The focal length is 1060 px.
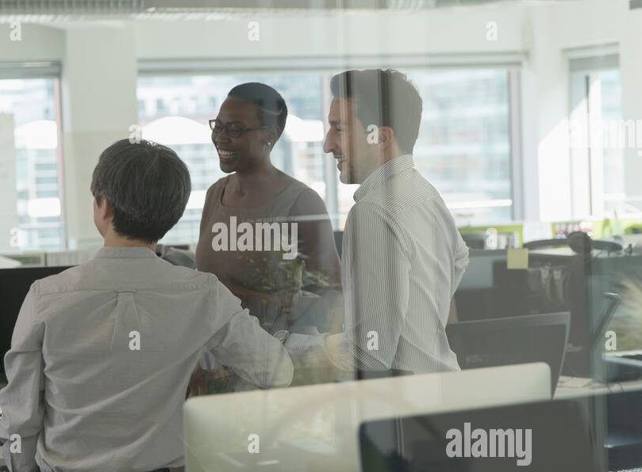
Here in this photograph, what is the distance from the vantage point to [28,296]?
70.4 inches

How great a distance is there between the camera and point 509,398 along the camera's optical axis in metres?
1.51

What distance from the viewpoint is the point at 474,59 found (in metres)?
8.65

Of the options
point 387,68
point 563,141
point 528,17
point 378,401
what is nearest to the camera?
point 378,401

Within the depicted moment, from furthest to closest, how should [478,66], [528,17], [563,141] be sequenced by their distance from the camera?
1. [478,66]
2. [528,17]
3. [563,141]

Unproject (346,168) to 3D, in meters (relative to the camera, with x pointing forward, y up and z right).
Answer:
(2.66, 0.17, 0.06)

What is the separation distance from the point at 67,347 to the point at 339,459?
0.56 m

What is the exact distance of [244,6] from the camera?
7118mm

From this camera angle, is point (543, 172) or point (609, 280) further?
point (543, 172)

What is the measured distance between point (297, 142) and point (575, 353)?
223 inches

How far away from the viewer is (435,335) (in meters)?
2.47

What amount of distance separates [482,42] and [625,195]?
5177 mm

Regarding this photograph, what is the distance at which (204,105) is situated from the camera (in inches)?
335

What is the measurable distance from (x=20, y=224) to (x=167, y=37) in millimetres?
1846

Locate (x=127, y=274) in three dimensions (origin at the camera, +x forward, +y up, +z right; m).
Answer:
(1.79, -0.07, -0.33)

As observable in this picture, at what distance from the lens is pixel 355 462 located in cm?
139

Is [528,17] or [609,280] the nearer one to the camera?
[609,280]

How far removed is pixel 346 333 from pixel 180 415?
4.00 feet

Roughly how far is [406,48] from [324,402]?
23.9 feet

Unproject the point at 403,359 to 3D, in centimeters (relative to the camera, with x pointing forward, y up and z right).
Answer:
(245, -29, 19)

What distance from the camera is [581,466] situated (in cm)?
139

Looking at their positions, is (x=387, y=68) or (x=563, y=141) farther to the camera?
(x=563, y=141)

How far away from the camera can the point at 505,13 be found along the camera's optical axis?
774 centimetres
